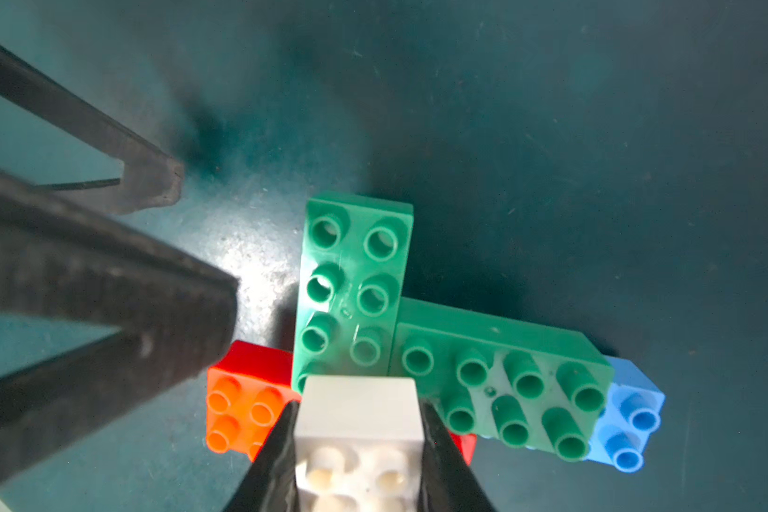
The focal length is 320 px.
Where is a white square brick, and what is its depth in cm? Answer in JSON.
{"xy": [359, 428], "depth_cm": 7.2}
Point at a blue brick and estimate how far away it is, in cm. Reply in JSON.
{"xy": [628, 423], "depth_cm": 10.8}
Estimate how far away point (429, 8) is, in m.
0.124
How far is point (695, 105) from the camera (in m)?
0.118
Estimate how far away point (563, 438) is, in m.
0.097
